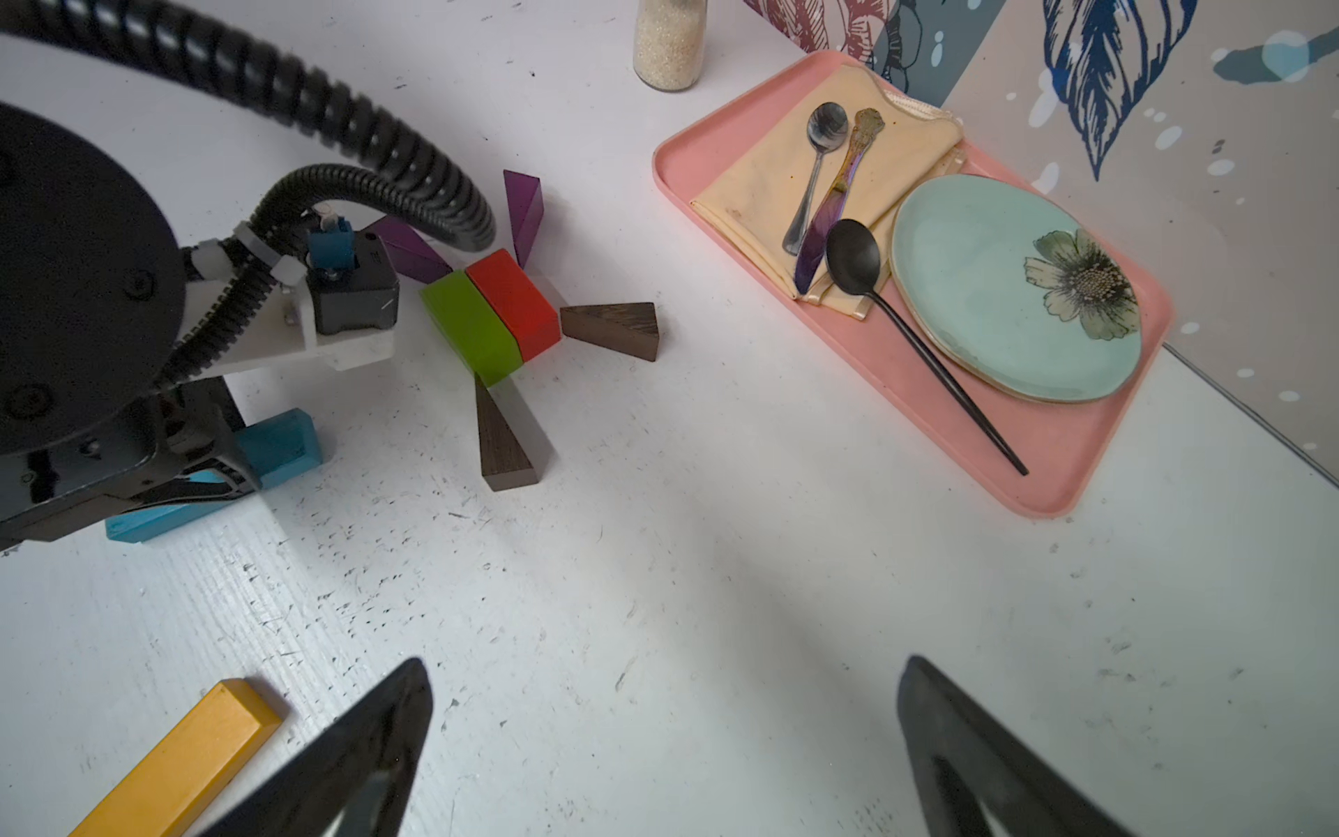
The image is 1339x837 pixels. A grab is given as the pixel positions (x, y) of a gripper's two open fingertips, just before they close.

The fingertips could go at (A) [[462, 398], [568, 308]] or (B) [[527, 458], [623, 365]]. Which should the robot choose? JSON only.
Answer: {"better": "A", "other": "too_narrow"}

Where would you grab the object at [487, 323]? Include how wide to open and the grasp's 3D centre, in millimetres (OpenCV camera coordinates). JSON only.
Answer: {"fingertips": [[418, 312], [520, 381]], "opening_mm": 81, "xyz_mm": [-125, -40, 297]}

